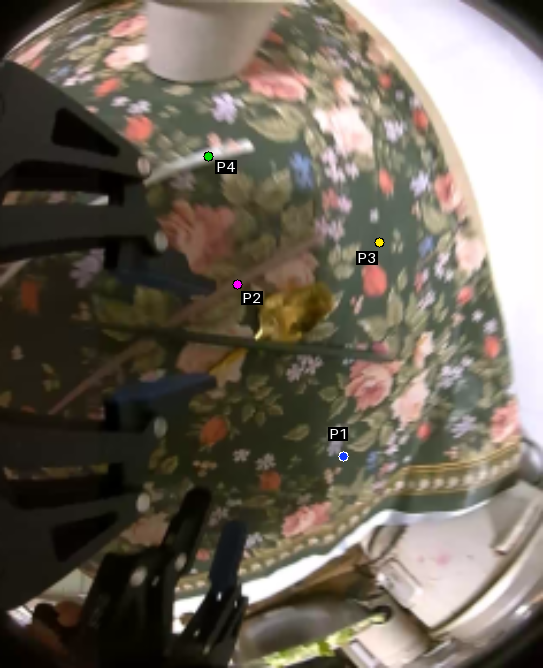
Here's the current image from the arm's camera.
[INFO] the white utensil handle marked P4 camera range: 0.13 metres.
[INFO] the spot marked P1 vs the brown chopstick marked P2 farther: The spot marked P1.
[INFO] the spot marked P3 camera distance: 0.18 metres.
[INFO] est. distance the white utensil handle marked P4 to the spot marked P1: 0.25 metres.
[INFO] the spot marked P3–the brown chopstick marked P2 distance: 0.12 metres.
